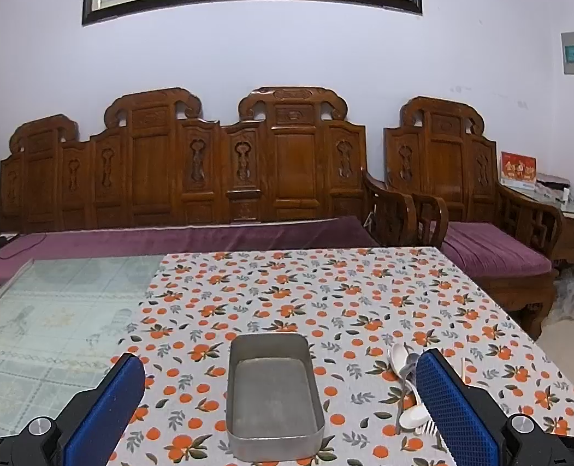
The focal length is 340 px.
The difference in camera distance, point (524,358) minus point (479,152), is -1.12 meters.
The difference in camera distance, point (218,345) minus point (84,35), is -0.78 meters.
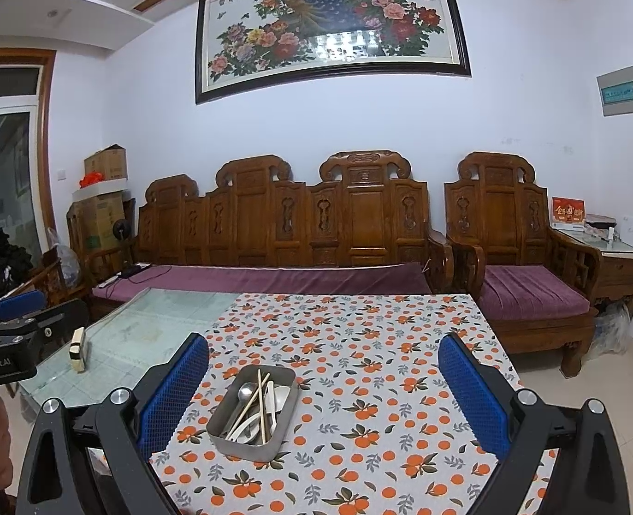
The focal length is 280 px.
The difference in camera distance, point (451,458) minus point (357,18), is -0.94 meters.
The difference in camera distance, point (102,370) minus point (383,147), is -0.93 meters.
